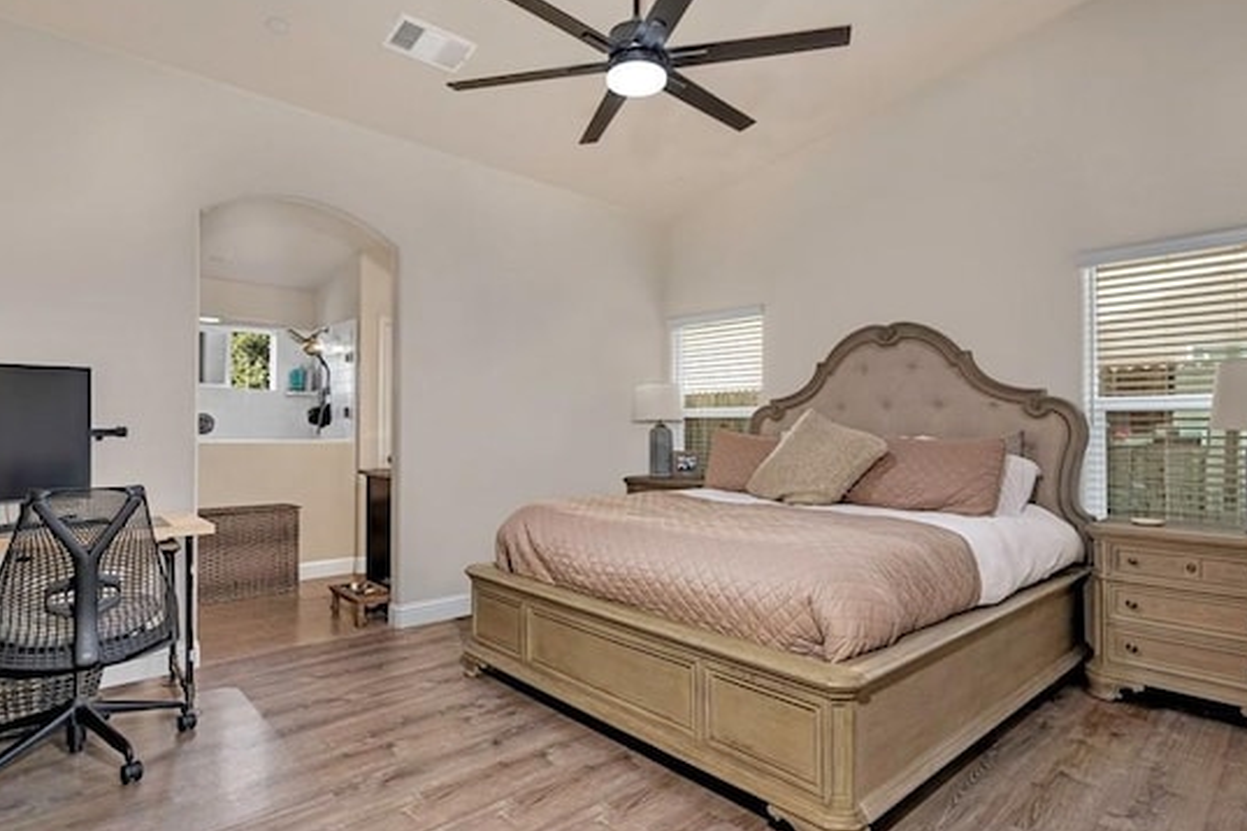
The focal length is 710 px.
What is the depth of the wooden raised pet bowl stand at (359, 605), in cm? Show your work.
Edge pixels: (329, 601), (390, 601)
True span: about 37.1 cm
Apparent span = 390 - 329 = 61 px
Distance = focal length * true span / apparent span = 710 * 37.1 / 61 = 431.8 cm
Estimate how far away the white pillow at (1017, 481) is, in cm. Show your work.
Edge pixels: (1023, 456), (1011, 516)
True span: about 30.4 cm
Apparent span = sqrt((1023 - 1011)^2 + (516 - 456)^2) = 61 px
Distance = focal length * true span / apparent span = 710 * 30.4 / 61 = 353.8 cm
